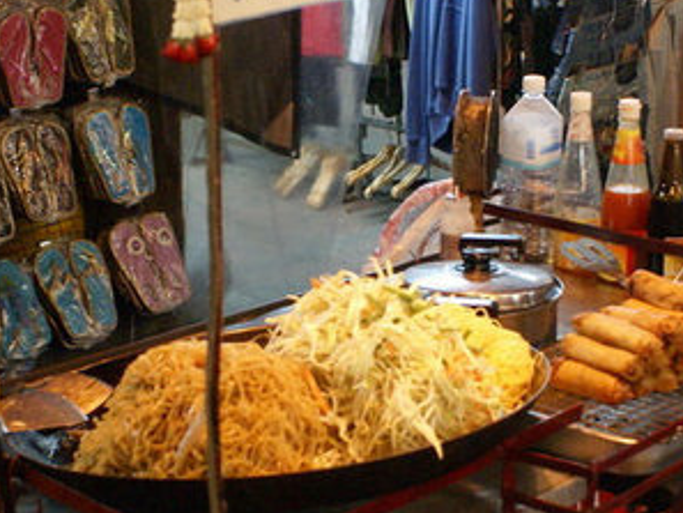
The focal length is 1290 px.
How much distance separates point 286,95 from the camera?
5.34m

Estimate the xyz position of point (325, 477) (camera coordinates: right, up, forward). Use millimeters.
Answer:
(-21, -292, 1715)

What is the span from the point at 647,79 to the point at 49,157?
326 centimetres

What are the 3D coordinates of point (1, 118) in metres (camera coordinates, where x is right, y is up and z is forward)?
(-1.36, 0.55, 5.14)

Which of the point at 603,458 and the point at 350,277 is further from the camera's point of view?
the point at 350,277

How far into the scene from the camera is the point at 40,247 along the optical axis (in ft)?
17.0

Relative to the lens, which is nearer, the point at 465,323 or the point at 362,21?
the point at 465,323

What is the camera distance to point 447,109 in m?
6.66

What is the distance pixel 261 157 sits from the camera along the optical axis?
18.2ft

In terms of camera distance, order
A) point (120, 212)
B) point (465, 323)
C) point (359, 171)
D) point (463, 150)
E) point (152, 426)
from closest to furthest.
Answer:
point (152, 426)
point (465, 323)
point (463, 150)
point (120, 212)
point (359, 171)

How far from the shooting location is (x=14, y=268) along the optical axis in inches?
198

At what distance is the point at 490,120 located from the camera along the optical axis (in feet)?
9.50

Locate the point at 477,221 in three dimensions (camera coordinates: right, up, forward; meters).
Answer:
(0.31, 0.08, 2.95)

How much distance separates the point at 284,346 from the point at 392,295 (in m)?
0.20

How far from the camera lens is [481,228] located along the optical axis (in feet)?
9.76

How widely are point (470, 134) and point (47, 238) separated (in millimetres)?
2864

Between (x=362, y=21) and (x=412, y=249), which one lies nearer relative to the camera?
(x=412, y=249)

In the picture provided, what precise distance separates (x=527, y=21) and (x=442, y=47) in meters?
0.47

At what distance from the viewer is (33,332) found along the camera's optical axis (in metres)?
5.08

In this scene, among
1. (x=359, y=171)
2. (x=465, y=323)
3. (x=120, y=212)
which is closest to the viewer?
(x=465, y=323)

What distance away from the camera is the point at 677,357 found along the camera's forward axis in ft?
7.33

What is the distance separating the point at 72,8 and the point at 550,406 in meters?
3.45

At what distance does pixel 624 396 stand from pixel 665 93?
494 cm
